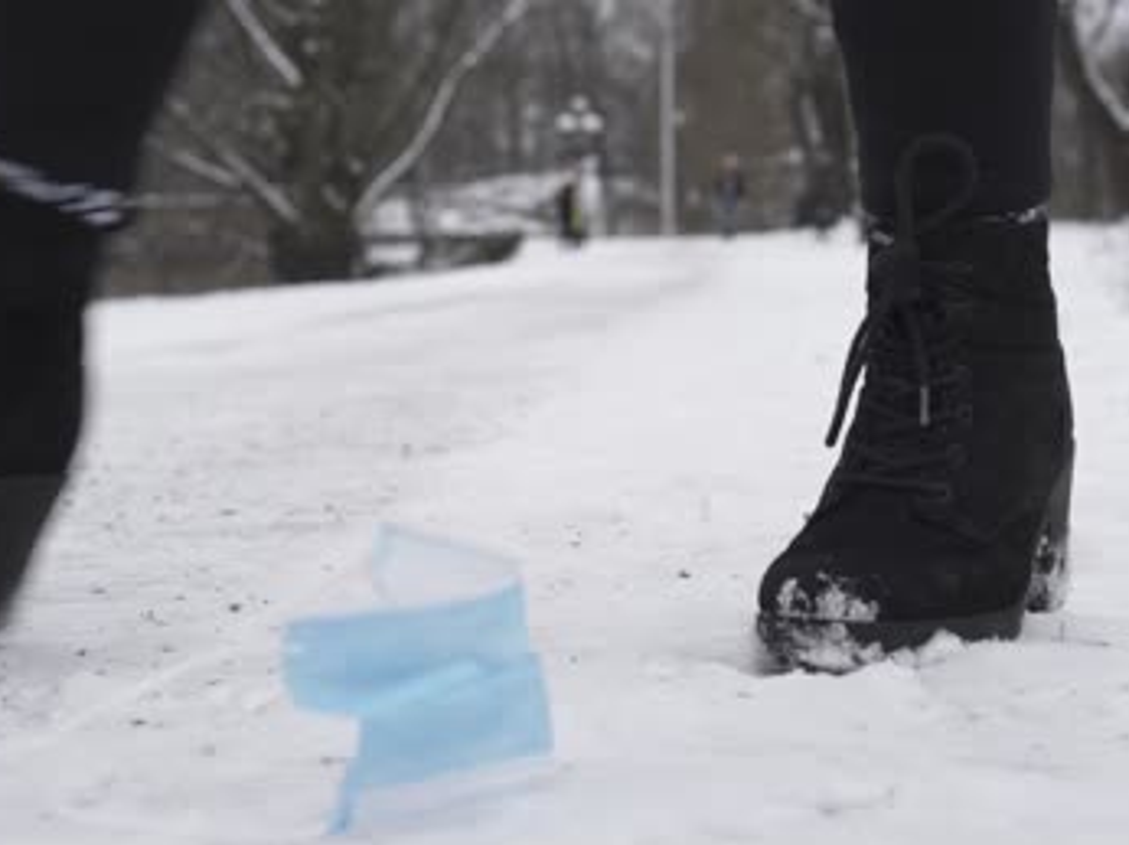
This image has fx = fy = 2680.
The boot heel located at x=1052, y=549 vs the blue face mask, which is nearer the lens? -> blue face mask
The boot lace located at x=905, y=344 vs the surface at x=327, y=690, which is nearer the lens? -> surface at x=327, y=690
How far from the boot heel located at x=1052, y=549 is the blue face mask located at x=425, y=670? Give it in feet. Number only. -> 1.5
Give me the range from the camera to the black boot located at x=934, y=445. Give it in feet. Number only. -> 4.2
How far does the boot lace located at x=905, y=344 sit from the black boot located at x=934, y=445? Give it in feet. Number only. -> 0.2
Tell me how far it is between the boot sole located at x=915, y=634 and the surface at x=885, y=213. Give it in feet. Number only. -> 0.7
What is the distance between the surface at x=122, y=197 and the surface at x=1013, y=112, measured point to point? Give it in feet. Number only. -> 1.4
